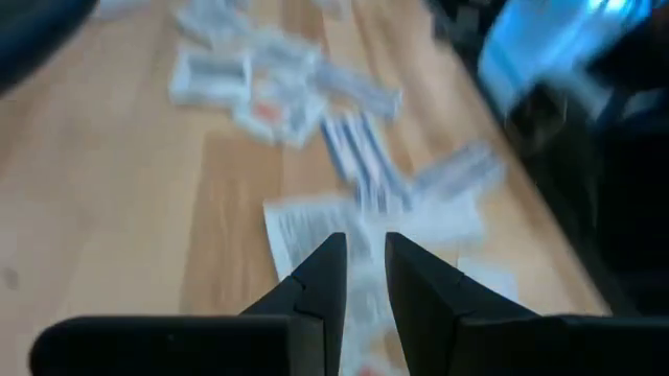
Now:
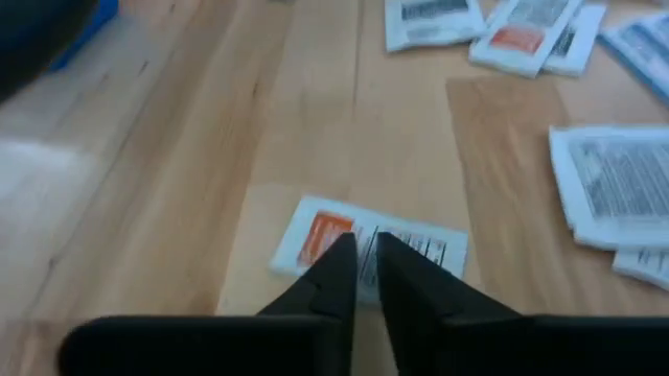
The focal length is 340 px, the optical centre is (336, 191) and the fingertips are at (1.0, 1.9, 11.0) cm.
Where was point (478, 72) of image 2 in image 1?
[233, 131]
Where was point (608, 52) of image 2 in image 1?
[323, 137]
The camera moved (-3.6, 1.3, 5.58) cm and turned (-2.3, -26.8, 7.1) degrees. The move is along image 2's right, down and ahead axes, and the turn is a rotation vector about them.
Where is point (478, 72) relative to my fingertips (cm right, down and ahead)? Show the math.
In image 1: (233, 131)
Lens distortion: small
Without the rotation = (233, 131) rotated by (2.3, 26.8, -7.1) degrees = (388, 122)
Shift in x = 388 - 478 = -90 px
Pixels from centre = 388 - 336 = 52 px
Depth = (focal length × move right - pixels from centre × move ahead) / shift = (340 × (-3.6) - 52 × 5.58) / (-90) = (-1224 - 290.16) / (-90) = -1514.16 / (-90) = 16.8 cm
Right of the camera = (x - centre x) × depth / focal length = (478 - 336) × 16.8 / 340 = 7.0 cm
Down from the camera = (y - centre y) × depth / focal length = (72 - 191) × 16.8 / 340 = -5.9 cm
Offset = (right, down, depth) - fingertips = (7.0, -5.9, 16.8) - (1.0, 1.9, 11.0) = (6.0, -7.8, 5.8) cm
Between the fingers? no
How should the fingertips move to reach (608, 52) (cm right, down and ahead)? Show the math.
In image 1: (323, 137)
Lens distortion: small
Without the rotation = (323, 137) rotated by (2.3, 26.8, -7.1) degrees = (483, 108)
Shift in x = 483 - 608 = -125 px
Pixels from centre = 483 - 336 = 147 px
Depth = (focal length × move right - pixels from centre × move ahead) / shift = (340 × (-3.6) - 147 × 5.58) / (-125) = (-1224 - 820.26) / (-125) = -2044.26 / (-125) = 16.4 cm
Right of the camera ≈ 13.3 cm
Down from the camera ≈ -6.8 cm
Offset = (right, down, depth) - fingertips = (13.3, -6.8, 16.4) - (1.0, 1.9, 11.0) = (12.3, -8.7, 5.4) cm
Between the fingers? no
